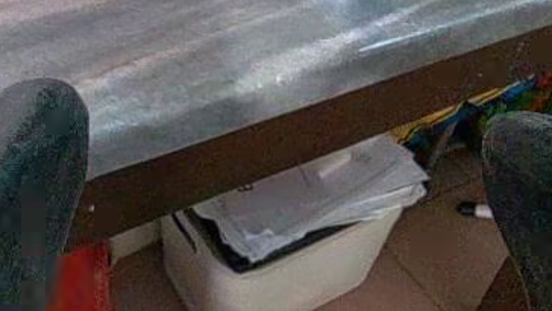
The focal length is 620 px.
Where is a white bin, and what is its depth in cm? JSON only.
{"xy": [234, 307], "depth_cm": 77.1}
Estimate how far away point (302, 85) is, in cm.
19.9
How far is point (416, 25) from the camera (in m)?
0.222
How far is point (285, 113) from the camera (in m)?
0.201
